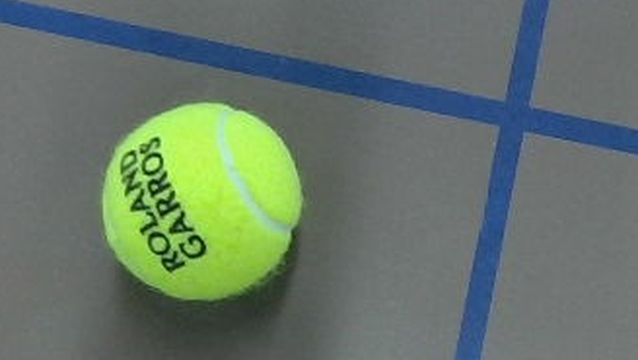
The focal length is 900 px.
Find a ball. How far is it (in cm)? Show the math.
Position in the image: (203, 181)
Edge pixels: (104, 201), (302, 201)
Span in pixels = 302 - 104 = 198 px
Real span: about 6.7 cm
Distance from the camera = focal length * real span / span in pixels = 900 * 6.7 / 198 = 30.5 cm
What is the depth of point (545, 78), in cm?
36.5
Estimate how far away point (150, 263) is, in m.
0.30
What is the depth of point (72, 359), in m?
0.35
